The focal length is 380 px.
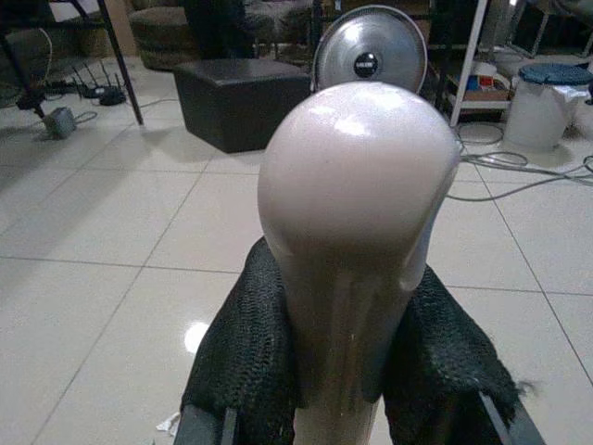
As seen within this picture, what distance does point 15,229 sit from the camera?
1.137m

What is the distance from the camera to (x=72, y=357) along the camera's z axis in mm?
793

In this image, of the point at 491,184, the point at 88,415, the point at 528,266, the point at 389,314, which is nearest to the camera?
the point at 389,314

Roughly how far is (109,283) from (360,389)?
3.316ft

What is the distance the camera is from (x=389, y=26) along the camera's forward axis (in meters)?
1.312

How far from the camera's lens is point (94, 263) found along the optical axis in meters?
1.005

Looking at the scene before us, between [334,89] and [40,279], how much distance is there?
1136 mm

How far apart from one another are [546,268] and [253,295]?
1.085m

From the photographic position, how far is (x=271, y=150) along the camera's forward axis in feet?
0.213

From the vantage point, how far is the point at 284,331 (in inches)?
2.45

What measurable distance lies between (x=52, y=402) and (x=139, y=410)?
0.574 feet

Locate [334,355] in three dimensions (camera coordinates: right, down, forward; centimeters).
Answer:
(0.6, 2.2, 6.2)

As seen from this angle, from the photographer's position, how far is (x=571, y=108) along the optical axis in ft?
4.222

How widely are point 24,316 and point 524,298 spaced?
1167 mm

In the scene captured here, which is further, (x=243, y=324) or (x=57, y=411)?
(x=57, y=411)

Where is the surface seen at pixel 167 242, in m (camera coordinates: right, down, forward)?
(-0.377, 0.052, 1.067)

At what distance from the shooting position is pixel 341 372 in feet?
0.216

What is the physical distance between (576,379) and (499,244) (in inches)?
15.07

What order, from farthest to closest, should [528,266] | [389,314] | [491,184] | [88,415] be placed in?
[491,184]
[528,266]
[88,415]
[389,314]

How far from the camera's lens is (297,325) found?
0.203 ft

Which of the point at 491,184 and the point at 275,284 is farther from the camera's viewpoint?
the point at 491,184

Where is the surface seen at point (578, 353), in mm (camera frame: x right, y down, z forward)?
(567, 264, 769)

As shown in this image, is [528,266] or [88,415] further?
[528,266]
